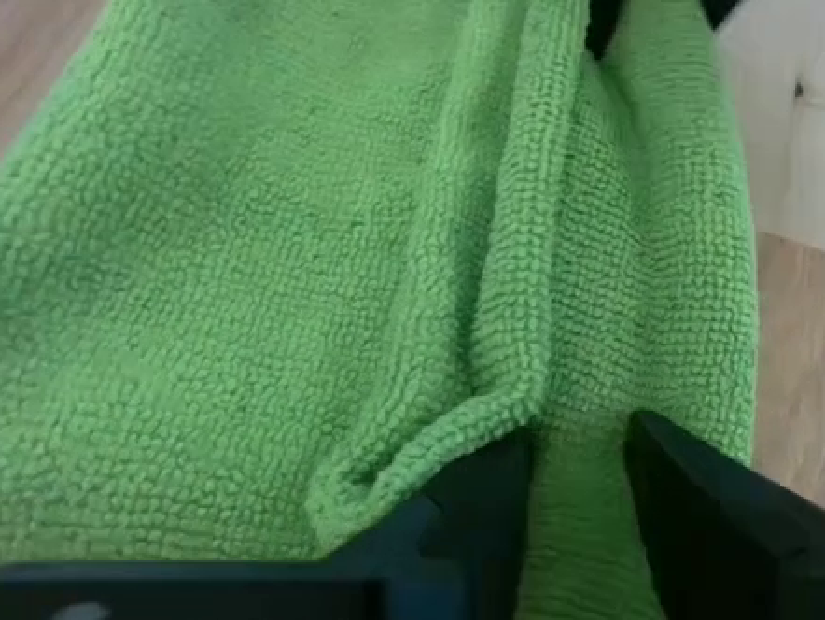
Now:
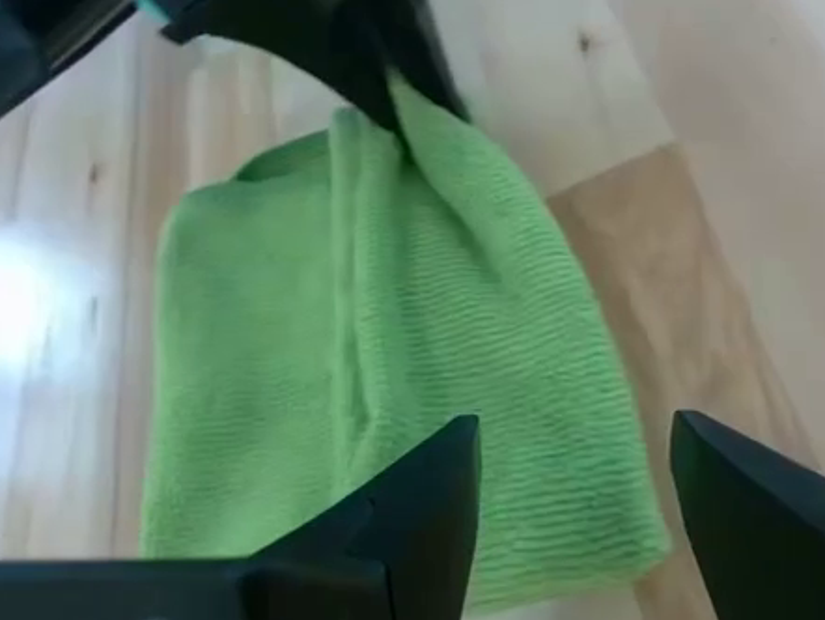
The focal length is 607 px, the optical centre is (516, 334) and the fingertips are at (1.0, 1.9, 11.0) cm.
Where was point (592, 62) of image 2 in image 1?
[799, 112]
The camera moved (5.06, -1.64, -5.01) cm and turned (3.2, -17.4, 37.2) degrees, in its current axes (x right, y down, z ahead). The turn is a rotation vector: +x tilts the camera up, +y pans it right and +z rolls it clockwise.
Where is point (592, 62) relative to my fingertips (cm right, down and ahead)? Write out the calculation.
Same point in image 1: (799, 112)
Lens distortion: small
With the camera's turn undone = (799, 112) rotated by (-3.2, 17.4, -37.2) degrees = (812, -88)
Disparity in x = 812 - 592 = 220 px
Pixels from centre = 812 - 516 = 296 px
Depth = (focal length * move right - pixels from centre * move ahead) / disparity = (607 * 5.06 - 296 * (-5.01)) / 220 = (3071.42 - (-1482.96)) / 220 = 4554.38 / 220 = 20.7 cm
Right of the camera = (x - centre x) * depth / focal length = (592 - 516) * 20.7 / 607 = 2.6 cm
Down from the camera = (y - centre y) * depth / focal length = (62 - 334) * 20.7 / 607 = -9.3 cm
From the fingertips = (right, down, depth) - fingertips = (2.6, -9.3, 20.7) - (1.0, 1.9, 11.0) = (1.6, -11.2, 9.7) cm
Between the fingers? no
